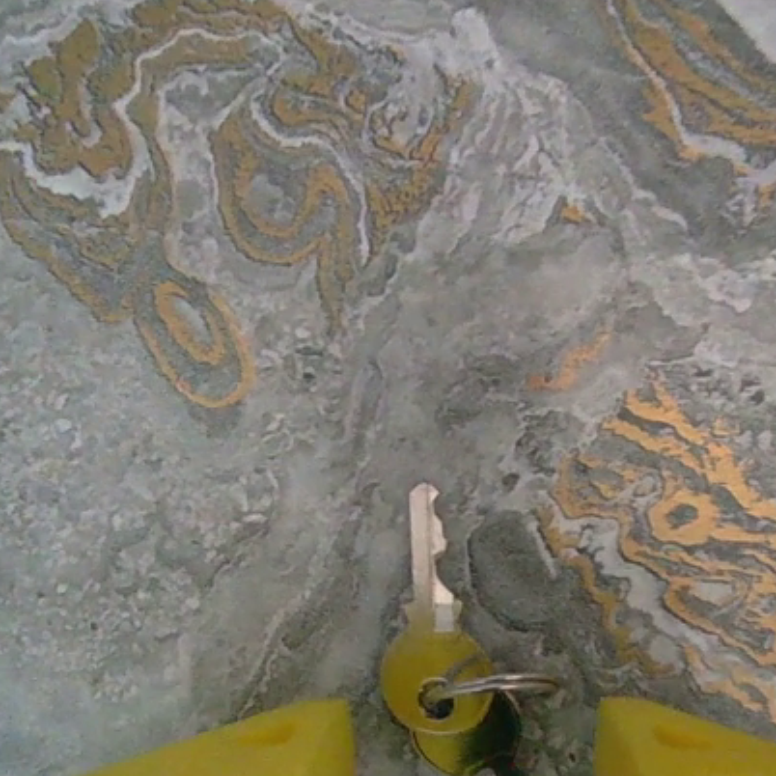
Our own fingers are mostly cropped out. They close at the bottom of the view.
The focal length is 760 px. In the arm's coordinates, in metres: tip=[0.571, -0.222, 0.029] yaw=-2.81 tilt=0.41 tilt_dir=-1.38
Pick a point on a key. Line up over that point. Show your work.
Key: pixel (429, 570)
Going straight down, the gripper lands at: (473, 739)
Offset right in the image ≈ -0.005 m
Offset up in the image ≈ 0.021 m
Image right, in the arm's axes = (cos(yaw), sin(yaw)) = (cos(-2.81), sin(-2.81)) = (-0.946, -0.326)
Image up, in the arm's axes = (-sin(yaw), cos(yaw)) = (0.326, -0.946)
Move = offset right · image right + offset up · image up = -0.005 · (-0.946, -0.326) + 0.021 · (0.326, -0.946) = (0.012, -0.018) m
Target = tip + move = (0.571, -0.222) + (0.012, -0.018) = (0.583, -0.240) m
Distance to move = √(0.012² + (-0.018)²) = 0.022 m
Lined up to begin with (within 0.02 m)? 0.022 ≥ 0.02, so no
